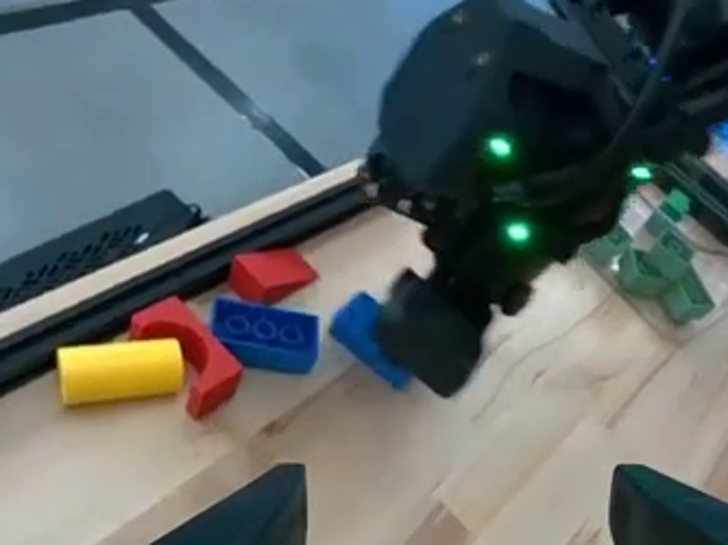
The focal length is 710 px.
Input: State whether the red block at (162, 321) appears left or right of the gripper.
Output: left
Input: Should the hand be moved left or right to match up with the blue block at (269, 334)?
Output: left
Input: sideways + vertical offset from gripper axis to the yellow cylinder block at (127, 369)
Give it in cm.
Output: left by 15.3 cm / down by 6.8 cm
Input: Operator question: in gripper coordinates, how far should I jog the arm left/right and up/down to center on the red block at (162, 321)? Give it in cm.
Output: left by 14.1 cm / down by 4.9 cm
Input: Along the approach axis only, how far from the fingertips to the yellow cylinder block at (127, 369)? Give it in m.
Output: 0.251 m
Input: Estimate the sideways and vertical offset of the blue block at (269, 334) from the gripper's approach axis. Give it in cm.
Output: left by 8.9 cm / down by 6.6 cm
